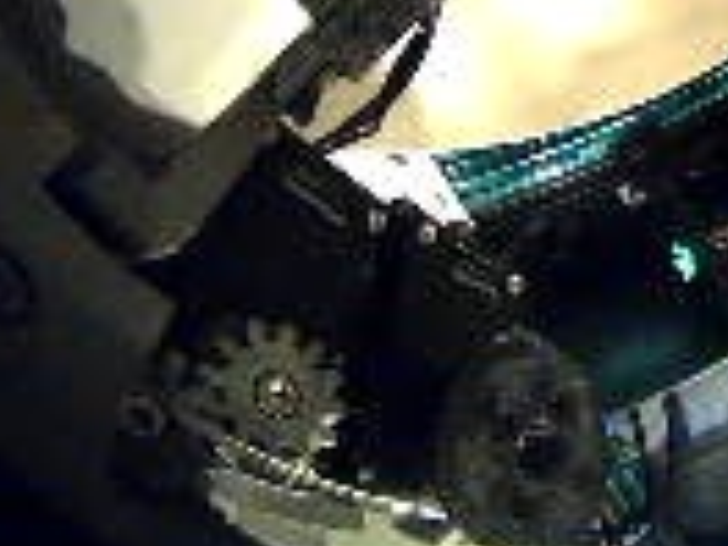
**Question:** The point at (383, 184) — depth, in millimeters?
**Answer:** Somewhere near 335 mm.

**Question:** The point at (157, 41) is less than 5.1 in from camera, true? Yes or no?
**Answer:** No.

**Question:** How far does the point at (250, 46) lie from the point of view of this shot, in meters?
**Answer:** The depth is 0.185 m.

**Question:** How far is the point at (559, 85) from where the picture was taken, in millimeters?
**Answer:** Close to 195 mm.

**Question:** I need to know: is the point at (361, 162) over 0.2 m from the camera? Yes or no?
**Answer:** Yes.

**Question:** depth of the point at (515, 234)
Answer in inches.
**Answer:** Roughly 16.5 in.

